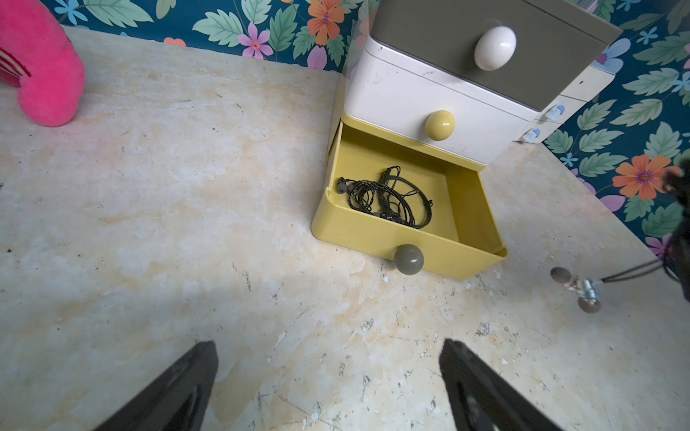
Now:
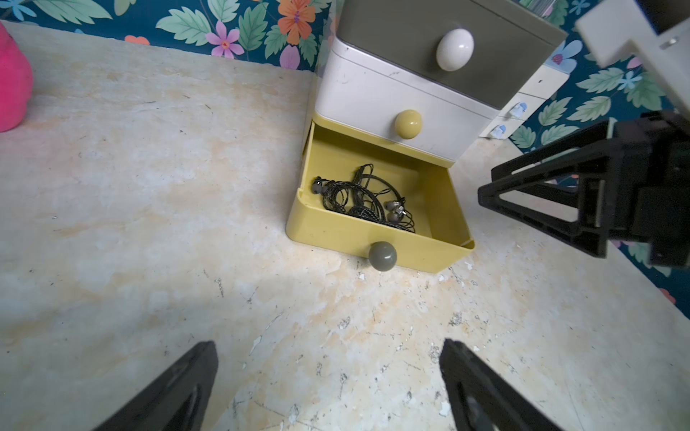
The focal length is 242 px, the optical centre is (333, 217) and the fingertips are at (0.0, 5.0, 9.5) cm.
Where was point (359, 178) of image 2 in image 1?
[386, 179]
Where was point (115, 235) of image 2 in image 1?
[152, 225]
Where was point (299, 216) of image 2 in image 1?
[325, 215]
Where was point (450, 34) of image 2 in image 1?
[491, 32]
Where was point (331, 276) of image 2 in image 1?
[355, 277]
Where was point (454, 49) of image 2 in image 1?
[494, 48]
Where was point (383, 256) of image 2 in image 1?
[410, 260]
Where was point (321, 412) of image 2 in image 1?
[343, 413]
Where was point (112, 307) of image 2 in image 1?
[148, 294]
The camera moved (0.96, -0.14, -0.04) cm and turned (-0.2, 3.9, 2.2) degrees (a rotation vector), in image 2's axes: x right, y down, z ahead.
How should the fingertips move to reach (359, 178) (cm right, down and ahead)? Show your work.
Same point in image 1: (386, 179)
Lens distortion: small
Without the rotation = (386, 179) rotated by (0.2, -3.9, -2.2) degrees = (368, 177)
Disparity in x = 368 − 359 = 9 px, too small to triangulate
Estimated depth ≈ 33.8 cm
Right of the camera ≈ 3.7 cm
Down from the camera ≈ -5.0 cm
Offset = (right, down, depth) − fingertips = (3.7, -5.0, 33.8) − (0.0, 5.0, 9.5) = (3.7, -10.0, 24.3) cm
Is that point where the fingertips would close? no
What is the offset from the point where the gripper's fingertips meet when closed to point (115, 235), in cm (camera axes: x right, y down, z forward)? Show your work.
Same point in image 1: (152, 225)
Lens distortion: small, but non-square pixels can throw off triangulation
Estimated depth ≈ 20.5 cm
Right of the camera ≈ -18.6 cm
Down from the camera ≈ 1.4 cm
Offset = (right, down, depth) − fingertips = (-18.6, 1.4, 20.5) − (0.0, 5.0, 9.5) = (-18.6, -3.6, 11.0) cm
Is that point where the fingertips would close? no
